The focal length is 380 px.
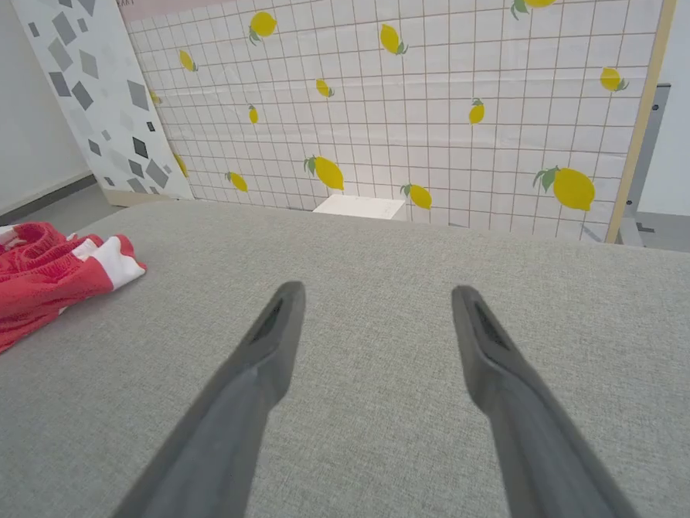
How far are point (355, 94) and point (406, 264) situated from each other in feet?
2.112

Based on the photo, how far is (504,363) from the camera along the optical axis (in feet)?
0.255

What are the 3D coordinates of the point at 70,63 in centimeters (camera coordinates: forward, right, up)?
(123.3, -87.8, 62.8)

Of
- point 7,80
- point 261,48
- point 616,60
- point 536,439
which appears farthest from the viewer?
point 7,80

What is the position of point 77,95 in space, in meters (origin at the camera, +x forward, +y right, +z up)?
(1.310, -0.904, 0.554)

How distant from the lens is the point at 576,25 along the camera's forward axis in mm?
609

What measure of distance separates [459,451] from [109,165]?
64.60 inches

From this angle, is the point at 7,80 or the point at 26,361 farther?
the point at 7,80

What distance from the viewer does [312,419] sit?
0.219 m

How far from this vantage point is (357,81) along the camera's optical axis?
0.840 meters

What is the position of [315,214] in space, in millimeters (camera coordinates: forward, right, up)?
(476, -35, 55)

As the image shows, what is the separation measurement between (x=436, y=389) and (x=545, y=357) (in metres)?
0.071

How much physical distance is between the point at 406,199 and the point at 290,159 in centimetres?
34.2

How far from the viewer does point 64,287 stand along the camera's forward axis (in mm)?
320

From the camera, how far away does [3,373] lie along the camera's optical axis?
0.985ft

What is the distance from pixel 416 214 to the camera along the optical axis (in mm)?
951

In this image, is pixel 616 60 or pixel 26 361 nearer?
pixel 26 361

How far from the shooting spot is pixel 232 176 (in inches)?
46.83

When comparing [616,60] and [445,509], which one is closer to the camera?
[445,509]

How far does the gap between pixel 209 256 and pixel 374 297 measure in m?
0.193

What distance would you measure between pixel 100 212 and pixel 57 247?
1.461 meters

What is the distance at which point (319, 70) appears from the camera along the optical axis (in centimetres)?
86.8

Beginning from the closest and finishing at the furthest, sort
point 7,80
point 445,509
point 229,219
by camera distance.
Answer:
point 445,509
point 229,219
point 7,80
